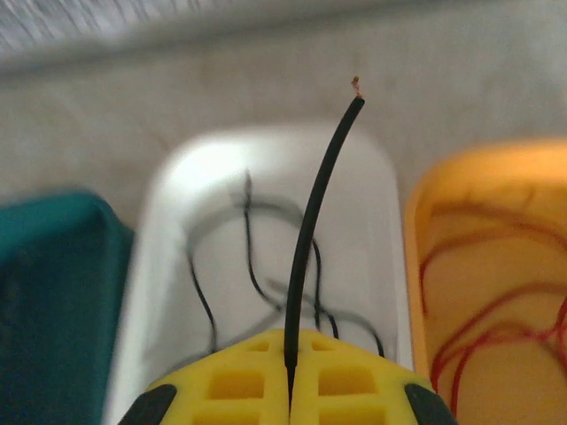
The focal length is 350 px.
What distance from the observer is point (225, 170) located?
27.1 centimetres

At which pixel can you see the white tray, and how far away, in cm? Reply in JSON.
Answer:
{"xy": [168, 220], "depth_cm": 25.2}

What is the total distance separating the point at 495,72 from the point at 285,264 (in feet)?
0.781

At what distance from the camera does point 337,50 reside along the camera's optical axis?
0.335 m

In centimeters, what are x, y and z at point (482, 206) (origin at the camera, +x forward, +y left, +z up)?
(24.4, -14.0, 0.7)

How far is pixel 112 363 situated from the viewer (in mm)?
204

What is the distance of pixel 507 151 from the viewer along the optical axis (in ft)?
0.651

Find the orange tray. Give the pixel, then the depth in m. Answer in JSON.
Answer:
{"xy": [421, 204], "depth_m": 0.211}

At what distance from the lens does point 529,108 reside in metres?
0.272

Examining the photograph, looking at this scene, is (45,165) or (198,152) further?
(45,165)

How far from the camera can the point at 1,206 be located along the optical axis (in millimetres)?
264

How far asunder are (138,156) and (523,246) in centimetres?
33.2

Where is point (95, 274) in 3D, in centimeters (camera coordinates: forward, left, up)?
(29.7, 16.1, -5.0)

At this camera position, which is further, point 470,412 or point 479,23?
point 479,23

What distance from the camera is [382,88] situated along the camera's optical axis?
1.012 ft

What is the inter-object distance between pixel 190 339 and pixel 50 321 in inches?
5.21

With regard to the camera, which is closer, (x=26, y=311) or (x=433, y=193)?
(x=433, y=193)

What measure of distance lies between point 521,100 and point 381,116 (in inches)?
4.29

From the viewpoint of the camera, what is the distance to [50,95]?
40.5 cm
